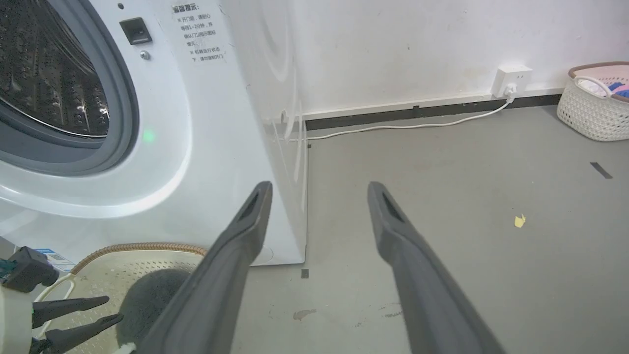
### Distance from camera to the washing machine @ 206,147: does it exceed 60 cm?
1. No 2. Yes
1. No

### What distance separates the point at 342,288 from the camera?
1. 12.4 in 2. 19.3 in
2. 19.3 in

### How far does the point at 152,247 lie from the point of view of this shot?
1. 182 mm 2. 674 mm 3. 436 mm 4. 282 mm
3. 436 mm

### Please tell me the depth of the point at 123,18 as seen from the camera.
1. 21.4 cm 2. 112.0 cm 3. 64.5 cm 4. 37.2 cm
1. 21.4 cm

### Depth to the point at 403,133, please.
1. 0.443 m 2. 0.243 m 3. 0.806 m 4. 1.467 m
3. 0.806 m

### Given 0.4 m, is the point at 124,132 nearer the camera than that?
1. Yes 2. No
1. Yes

